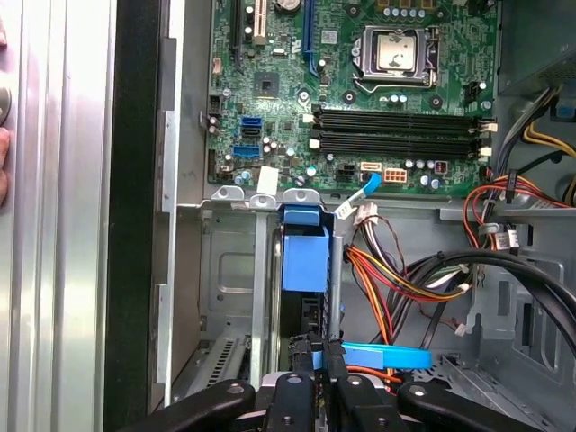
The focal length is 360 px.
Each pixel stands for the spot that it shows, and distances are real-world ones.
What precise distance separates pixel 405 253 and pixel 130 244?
0.786 feet

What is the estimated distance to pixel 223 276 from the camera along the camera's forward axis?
0.320 metres

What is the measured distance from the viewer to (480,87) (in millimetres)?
297

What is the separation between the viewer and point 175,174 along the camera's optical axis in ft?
0.512

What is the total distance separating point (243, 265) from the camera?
0.320m

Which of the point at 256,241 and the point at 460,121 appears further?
the point at 460,121

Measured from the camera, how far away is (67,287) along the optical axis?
32.2cm

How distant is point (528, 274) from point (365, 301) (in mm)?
132

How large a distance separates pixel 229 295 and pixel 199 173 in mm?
112

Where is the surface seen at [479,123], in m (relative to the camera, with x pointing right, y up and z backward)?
(0.157, 0.079, -0.289)

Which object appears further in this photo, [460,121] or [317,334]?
[460,121]

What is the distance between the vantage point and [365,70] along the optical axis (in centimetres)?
29.9

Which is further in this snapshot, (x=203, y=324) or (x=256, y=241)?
(x=203, y=324)

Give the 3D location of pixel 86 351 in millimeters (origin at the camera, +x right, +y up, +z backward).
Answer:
(-185, -120, -324)

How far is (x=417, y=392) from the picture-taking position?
105 millimetres

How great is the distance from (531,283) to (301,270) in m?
0.158

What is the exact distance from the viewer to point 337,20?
0.993 feet

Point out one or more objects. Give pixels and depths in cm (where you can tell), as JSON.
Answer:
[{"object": "flat blue data cable", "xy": [387, 357]}, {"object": "disk", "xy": [305, 261], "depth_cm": 16.7}]
